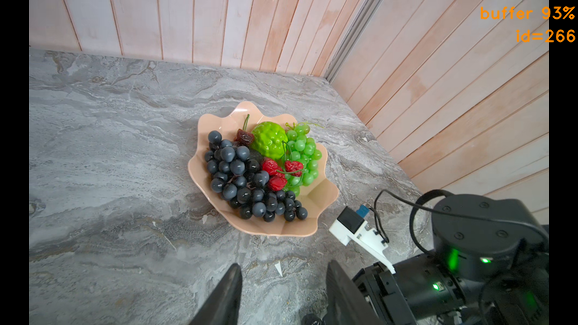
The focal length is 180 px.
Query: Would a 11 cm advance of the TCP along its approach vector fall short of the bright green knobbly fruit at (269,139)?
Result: yes
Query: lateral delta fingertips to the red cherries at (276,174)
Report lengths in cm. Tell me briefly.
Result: Best guess: 0.9 cm to the left.
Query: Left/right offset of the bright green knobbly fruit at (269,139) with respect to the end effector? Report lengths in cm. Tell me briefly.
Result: 2.1 cm to the left, roughly.
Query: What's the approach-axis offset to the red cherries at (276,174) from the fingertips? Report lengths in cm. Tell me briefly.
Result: Approx. 19.0 cm.
